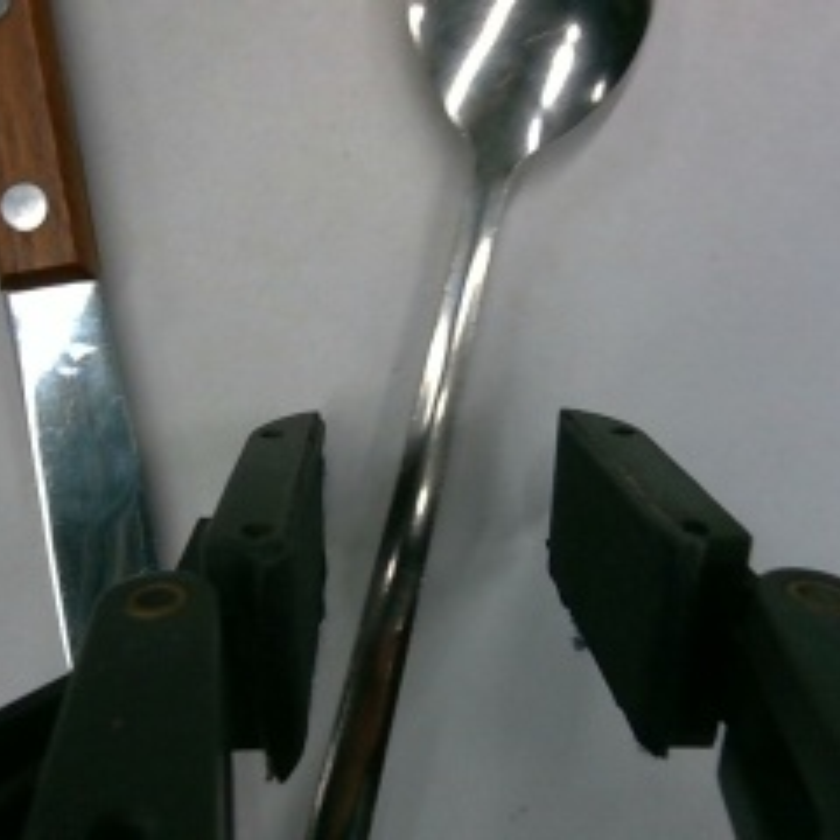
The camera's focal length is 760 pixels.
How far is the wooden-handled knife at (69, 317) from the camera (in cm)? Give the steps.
Physical size ≈ 1.2 cm
Opposite edges: (12, 329), (101, 312)
Size in pixels = √((101 − 12)² + (329 − 312)²) = 91 px
Depth = focal length × physical size / size in pixels = 760 × 1.2 / 91 = 10.0 cm
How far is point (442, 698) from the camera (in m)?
0.117
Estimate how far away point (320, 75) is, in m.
0.112
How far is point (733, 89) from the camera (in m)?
0.118
